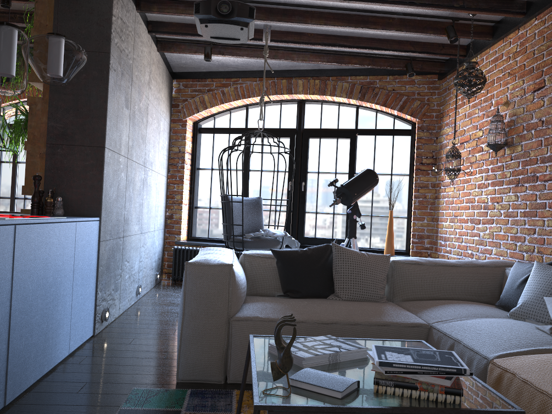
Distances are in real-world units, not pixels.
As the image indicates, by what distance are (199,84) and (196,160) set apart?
0.99 m

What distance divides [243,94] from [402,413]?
208 inches

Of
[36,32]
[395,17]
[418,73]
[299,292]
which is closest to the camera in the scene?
[299,292]

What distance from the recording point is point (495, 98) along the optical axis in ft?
14.3

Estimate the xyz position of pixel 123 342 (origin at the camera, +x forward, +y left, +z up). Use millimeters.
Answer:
(3315, 1040, -926)

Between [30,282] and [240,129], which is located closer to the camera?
[30,282]

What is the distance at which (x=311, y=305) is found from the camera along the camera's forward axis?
9.48ft

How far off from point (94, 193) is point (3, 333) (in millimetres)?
1485

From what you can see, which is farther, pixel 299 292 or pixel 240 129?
pixel 240 129

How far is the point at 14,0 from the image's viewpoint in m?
4.09

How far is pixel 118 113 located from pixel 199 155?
289 centimetres

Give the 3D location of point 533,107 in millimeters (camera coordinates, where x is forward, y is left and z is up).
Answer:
(3784, -1997, 774)

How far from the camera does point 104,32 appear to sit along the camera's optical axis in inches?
136

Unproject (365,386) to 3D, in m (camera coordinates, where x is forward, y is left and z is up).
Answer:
(1.50, -0.28, -0.55)

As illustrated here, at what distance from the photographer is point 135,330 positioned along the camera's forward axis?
3.66m

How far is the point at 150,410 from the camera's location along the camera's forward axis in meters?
2.19

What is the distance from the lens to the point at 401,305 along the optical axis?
326cm

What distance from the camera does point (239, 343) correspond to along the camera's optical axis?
2599 millimetres

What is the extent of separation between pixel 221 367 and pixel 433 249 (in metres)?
3.66

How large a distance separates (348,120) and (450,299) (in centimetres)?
4144

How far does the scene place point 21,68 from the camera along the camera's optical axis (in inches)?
94.6

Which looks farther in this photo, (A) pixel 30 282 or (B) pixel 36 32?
(B) pixel 36 32

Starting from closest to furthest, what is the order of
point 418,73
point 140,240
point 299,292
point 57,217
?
point 57,217 → point 299,292 → point 140,240 → point 418,73
